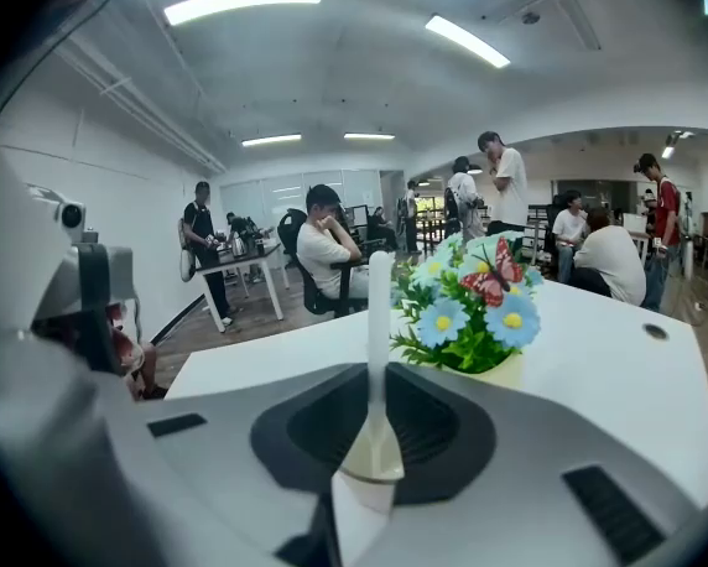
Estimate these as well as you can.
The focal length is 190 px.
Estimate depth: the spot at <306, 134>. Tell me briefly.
It's about 3.91 m away.
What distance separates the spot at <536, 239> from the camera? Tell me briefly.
Approximately 2.06 m.
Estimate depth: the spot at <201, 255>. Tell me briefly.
1.96 m.
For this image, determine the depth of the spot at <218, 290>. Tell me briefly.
Close to 2.37 m.
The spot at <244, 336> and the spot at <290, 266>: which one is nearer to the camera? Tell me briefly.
Going with the spot at <244, 336>.
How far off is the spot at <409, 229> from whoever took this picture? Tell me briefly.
I'd say 4.01 m.
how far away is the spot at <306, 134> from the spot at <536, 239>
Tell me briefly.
Looks like 5.47 m.
